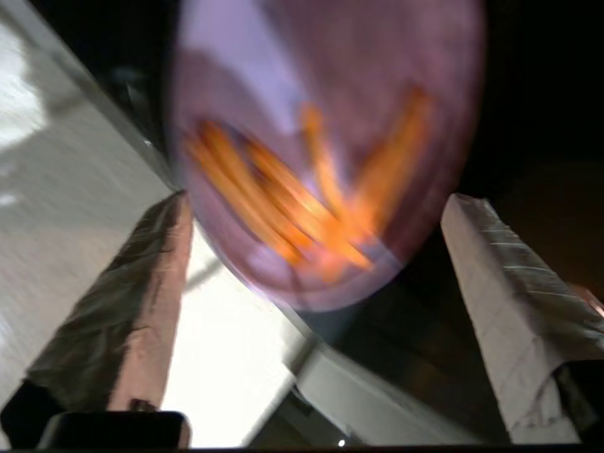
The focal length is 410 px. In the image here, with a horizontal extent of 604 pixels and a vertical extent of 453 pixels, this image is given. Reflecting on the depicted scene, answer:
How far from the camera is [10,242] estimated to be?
18.3 cm

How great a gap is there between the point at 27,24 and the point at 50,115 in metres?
0.037

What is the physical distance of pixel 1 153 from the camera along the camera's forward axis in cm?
17.0

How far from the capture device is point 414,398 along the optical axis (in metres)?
0.239

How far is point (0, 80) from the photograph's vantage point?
163 mm

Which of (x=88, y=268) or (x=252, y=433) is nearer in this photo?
(x=88, y=268)

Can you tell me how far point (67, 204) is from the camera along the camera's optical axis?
195 mm

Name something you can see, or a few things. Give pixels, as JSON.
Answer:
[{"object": "plate", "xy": [319, 125]}]

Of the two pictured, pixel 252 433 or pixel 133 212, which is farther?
pixel 252 433

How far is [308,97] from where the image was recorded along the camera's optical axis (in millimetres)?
186

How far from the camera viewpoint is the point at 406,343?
249mm

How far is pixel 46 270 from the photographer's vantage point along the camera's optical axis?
19.6 cm

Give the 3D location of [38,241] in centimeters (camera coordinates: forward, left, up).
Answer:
(19.0, 12.7, -0.7)

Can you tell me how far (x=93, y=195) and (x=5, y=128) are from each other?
47mm

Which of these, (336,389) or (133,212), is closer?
(133,212)

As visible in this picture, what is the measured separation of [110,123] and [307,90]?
0.099 meters

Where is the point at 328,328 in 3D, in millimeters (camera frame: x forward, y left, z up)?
(273, -17, -68)

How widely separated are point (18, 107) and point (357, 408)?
0.875 ft
